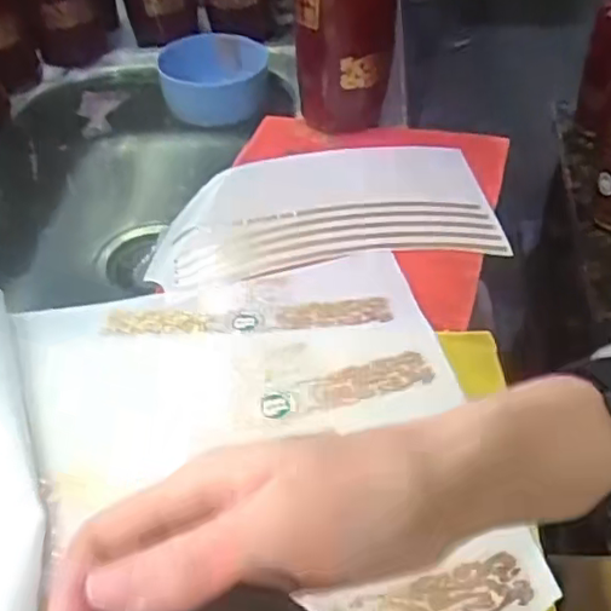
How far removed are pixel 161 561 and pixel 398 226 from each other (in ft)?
1.211

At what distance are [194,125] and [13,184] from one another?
0.735ft

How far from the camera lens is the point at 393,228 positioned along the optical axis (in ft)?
1.763

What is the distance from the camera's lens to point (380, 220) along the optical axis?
1.782 feet

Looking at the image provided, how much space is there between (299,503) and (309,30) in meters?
0.478

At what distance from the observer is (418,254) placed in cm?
51.3

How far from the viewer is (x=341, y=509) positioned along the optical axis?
0.212 meters

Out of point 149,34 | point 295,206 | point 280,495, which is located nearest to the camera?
point 280,495

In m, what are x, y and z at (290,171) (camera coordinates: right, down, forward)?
(-0.012, -0.114, 0.613)

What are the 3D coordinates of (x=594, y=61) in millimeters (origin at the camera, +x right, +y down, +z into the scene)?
(353, -298, 892)

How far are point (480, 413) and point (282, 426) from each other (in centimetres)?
17.7

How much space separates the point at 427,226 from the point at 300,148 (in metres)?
0.158

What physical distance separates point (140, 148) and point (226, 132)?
0.304ft

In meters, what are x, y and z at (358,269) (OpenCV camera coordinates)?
(0.038, -0.026, 0.514)

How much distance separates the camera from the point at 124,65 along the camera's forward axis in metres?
0.792

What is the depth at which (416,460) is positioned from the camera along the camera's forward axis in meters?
0.222

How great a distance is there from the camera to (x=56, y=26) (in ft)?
2.553

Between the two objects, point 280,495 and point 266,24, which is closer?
point 280,495

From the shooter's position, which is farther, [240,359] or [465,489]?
[240,359]

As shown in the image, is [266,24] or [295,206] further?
[266,24]

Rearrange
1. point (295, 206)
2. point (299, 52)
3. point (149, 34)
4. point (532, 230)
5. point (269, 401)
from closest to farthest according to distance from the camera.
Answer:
point (269, 401) < point (295, 206) < point (299, 52) < point (149, 34) < point (532, 230)

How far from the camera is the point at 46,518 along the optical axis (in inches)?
14.66

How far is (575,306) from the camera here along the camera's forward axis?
1057mm
